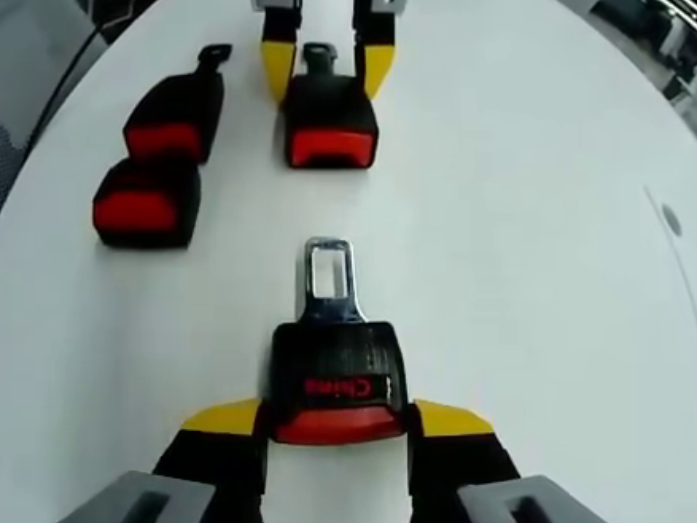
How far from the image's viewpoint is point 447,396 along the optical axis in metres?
0.14

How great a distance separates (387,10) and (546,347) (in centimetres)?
22.3

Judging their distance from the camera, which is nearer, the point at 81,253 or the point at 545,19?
the point at 81,253

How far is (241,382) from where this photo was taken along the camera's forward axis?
13.2 cm

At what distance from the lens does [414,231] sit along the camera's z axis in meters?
0.18

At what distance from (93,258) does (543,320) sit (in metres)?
0.25

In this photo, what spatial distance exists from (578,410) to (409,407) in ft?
0.40

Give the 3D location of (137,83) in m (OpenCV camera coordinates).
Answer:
(-0.175, -0.147, 0.211)

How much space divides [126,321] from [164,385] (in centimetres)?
3.7

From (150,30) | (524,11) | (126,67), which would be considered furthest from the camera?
(524,11)

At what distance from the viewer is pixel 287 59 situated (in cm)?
18.0

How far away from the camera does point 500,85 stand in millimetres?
284

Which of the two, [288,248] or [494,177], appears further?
[494,177]

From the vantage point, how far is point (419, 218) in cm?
18.6

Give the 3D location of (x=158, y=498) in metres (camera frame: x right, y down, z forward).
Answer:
(-0.037, 0.050, 0.048)

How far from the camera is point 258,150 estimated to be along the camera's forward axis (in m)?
0.19

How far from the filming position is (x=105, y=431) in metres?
0.11

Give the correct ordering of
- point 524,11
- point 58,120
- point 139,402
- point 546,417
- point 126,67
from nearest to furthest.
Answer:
point 139,402, point 546,417, point 58,120, point 126,67, point 524,11

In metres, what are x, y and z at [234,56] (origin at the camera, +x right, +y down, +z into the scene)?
(-0.097, -0.177, 0.241)

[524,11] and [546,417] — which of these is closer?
[546,417]

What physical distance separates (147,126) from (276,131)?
83mm

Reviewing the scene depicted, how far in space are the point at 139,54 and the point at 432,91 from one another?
0.28 m

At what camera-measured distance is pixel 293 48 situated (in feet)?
0.57
